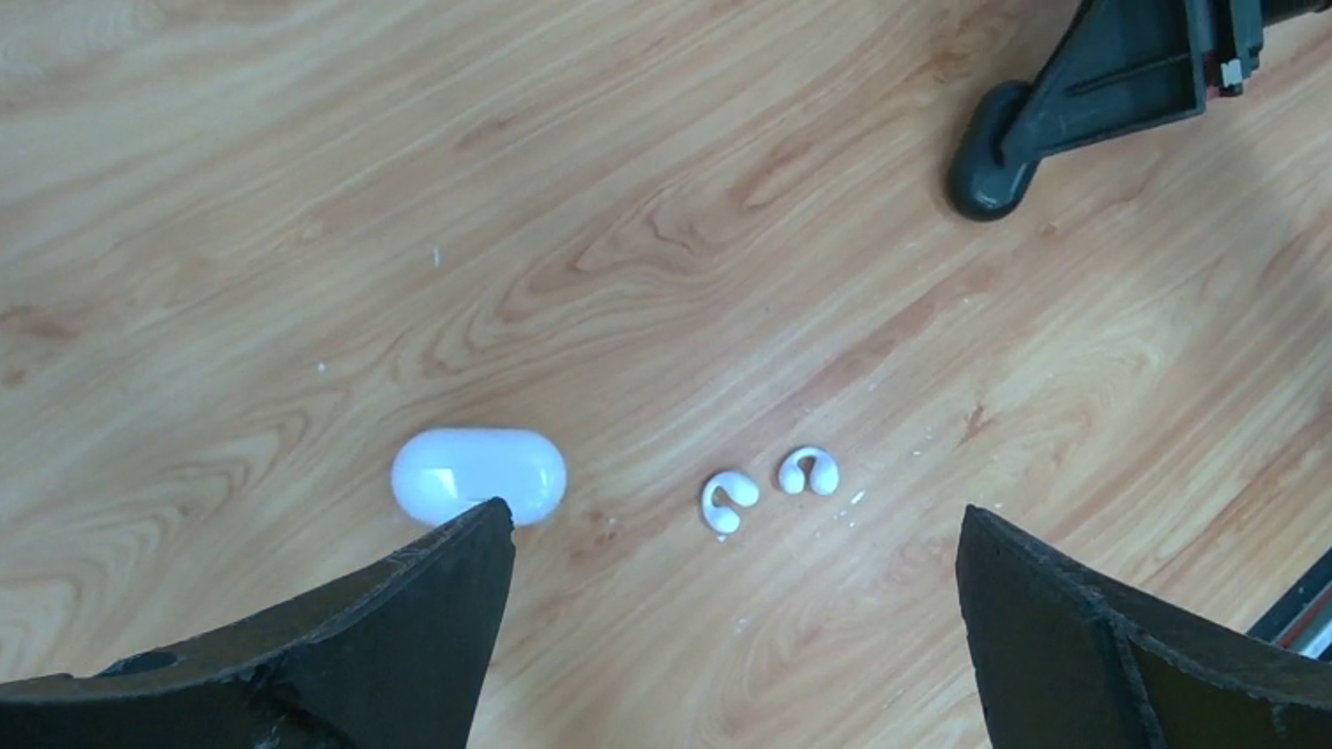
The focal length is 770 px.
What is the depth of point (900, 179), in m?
0.380
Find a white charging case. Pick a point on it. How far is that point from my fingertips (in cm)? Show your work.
Where the fingertips would meet: pixel (732, 521), depth ≈ 14.9 cm
White charging case: pixel (477, 476), depth ≈ 30.2 cm
Forward = object depth − fingertip depth = 30.2 − 14.9 = 15.3 cm
Right of the fingertips ≈ -10.2 cm
Down from the fingertips ≈ 0.0 cm
Straight-line distance = √(forward² + right² + down²) = √(15.3² + (-10.2)² + 0.0²) = 18.4 cm
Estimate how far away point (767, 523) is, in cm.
36.1
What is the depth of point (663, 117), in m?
0.347
